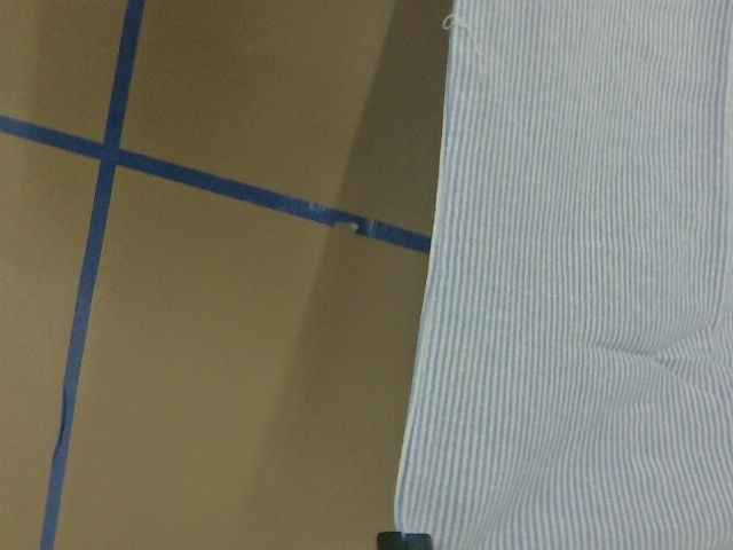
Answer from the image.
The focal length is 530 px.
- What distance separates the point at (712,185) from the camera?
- It's roughly 26.8 cm from the lens.
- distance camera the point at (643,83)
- It's about 26.4 cm away.
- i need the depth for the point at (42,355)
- The depth is 33.5 cm.
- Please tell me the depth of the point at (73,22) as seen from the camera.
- I'd say 29.8 cm.
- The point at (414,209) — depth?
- Around 29.3 cm.
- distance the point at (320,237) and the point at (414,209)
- I'd say 5.5 cm.
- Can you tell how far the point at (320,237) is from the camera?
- It's about 30.2 cm away.
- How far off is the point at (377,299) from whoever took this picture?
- Approximately 30.3 cm.
